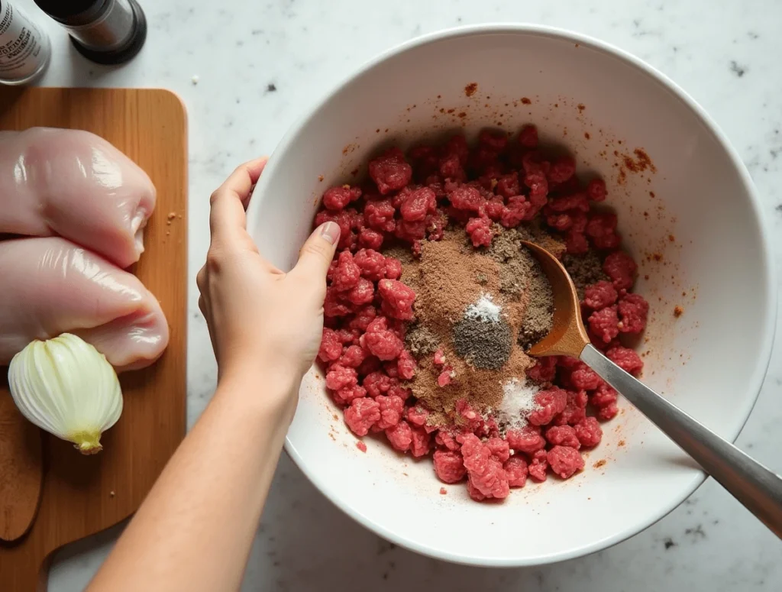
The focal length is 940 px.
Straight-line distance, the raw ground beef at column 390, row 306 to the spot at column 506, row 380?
About 10.3 cm.
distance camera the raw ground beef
About 68.9 cm.
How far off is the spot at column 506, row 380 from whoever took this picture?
About 69.8 cm.
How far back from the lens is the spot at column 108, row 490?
About 75.3 cm.
